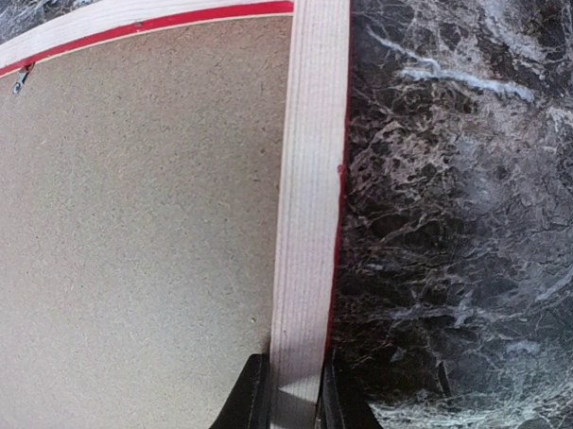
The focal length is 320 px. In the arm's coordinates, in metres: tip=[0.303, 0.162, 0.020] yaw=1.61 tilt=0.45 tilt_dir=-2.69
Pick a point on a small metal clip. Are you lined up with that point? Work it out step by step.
Small metal clip: at (24, 72)
Where the gripper would land: (300, 355)
Gap right in the picture ≈ -0.146 m
Gap up in the picture ≈ 0.121 m
Picture right, in the arm's axes = (cos(yaw), sin(yaw)) = (cos(1.61), sin(1.61)) = (-0.039, 0.999)
Picture up, in the arm's axes = (-sin(yaw), cos(yaw)) = (-0.999, -0.039)
Move = gap right × picture right + gap up × picture up = -0.146 × (-0.039, 0.999) + 0.121 × (-0.999, -0.039) = (-0.115, -0.151) m
Goal = tip + move = (0.303, 0.162) + (-0.115, -0.151) = (0.188, 0.011) m
Length of the move = √((-0.115)² + (-0.151)²) = 0.190 m
Lined up (within 0.02 m)? 0.190 ≥ 0.02, so no
